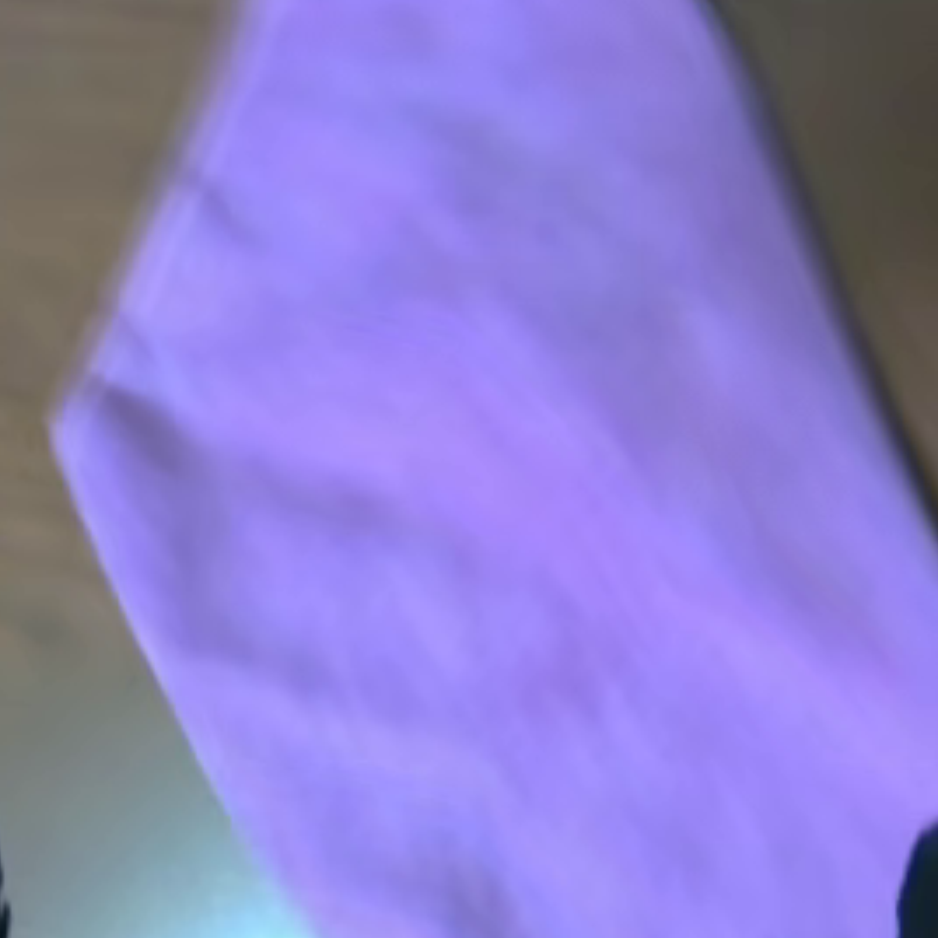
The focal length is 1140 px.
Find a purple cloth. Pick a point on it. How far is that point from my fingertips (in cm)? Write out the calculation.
Where the fingertips would meet: at (442, 904), depth ≈ 9.5 cm
Purple cloth: at (582, 670), depth ≈ 30.1 cm
Forward = object depth − fingertip depth = 30.1 − 9.5 = 20.6 cm
Right of the fingertips ≈ 3.7 cm
Down from the fingertips ≈ 1.3 cm
Distance = √(forward² + right² + down²) = √(20.6² + 3.7² + 1.3²) = 21.0 cm
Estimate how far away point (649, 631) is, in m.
0.30
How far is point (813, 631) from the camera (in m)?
0.29
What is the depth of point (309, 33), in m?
0.34
